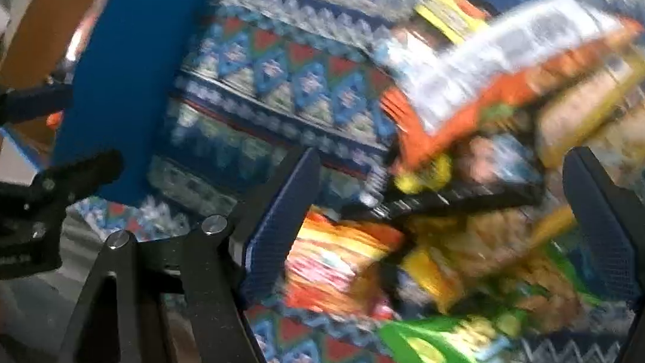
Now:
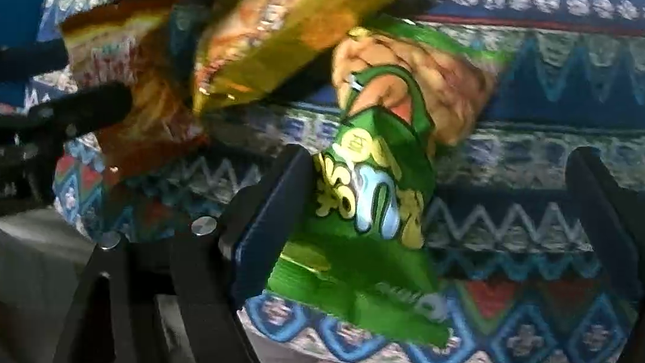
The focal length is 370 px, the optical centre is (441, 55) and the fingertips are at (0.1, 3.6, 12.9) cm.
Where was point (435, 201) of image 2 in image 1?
[520, 339]
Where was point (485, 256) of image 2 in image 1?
out of view
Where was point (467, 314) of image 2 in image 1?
out of view
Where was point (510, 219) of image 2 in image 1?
[568, 349]
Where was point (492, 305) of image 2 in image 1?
out of view
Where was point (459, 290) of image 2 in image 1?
out of view
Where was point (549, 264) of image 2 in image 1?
out of view
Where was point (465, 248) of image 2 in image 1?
out of view
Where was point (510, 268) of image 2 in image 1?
out of view
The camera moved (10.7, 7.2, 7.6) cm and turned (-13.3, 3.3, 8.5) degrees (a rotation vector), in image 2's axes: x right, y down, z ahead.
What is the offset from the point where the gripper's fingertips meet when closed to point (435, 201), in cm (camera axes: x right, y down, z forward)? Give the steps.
In image 1: (520, 339)
Lens distortion: too large to triangulate
Depth by eye ≈ 15.7 cm
Right of the camera ≈ -0.3 cm
Down from the camera ≈ 6.6 cm
From the fingertips = (right, down, depth) - fingertips = (-0.3, 6.6, 15.7) - (0.1, 3.6, 12.9) = (-0.4, 3.0, 2.8) cm
Between the fingers? no
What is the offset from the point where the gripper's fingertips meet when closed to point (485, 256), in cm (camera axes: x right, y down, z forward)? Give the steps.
In image 1: out of view, so can't triangulate
Depth by eye ≈ 14.4 cm
Right of the camera ≈ 1.9 cm
Down from the camera ≈ 8.8 cm
From the fingertips = (right, down, depth) - fingertips = (1.9, 8.8, 14.4) - (0.1, 3.6, 12.9) = (1.8, 5.2, 1.5) cm
Between the fingers? no
